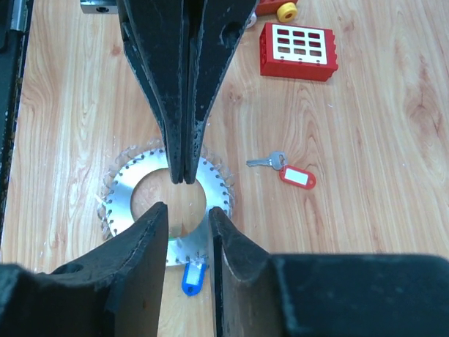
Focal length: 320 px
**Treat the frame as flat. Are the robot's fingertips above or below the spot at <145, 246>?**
Above

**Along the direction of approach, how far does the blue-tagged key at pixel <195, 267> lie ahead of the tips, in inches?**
Approx. 2.4 inches

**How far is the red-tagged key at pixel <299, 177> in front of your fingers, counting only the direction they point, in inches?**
Approx. 6.6 inches

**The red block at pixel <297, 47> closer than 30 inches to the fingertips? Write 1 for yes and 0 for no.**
1

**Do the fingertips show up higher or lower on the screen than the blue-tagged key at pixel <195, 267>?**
Higher

